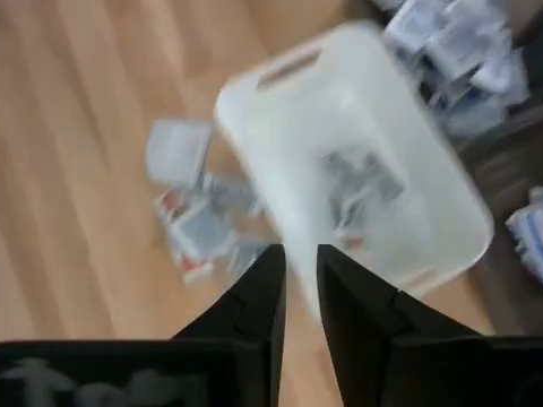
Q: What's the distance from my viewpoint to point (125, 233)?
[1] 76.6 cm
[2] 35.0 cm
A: 2
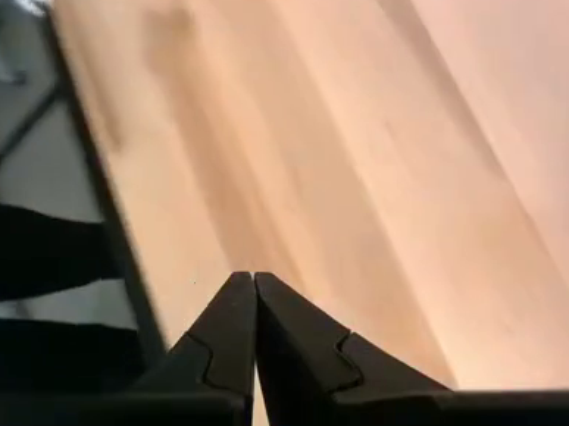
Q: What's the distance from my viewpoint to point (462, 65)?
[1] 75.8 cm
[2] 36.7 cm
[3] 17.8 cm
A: 3
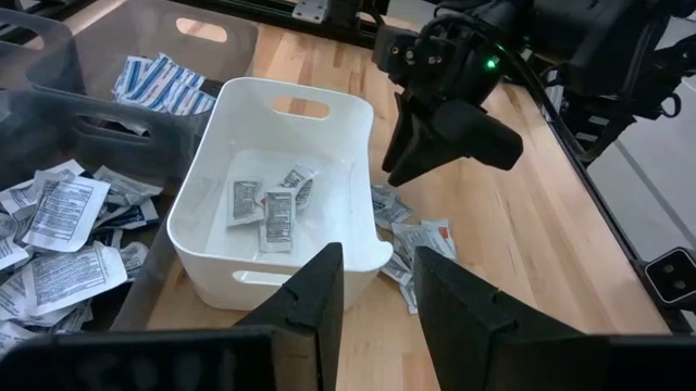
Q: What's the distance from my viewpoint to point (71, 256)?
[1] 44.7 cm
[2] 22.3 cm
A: 2
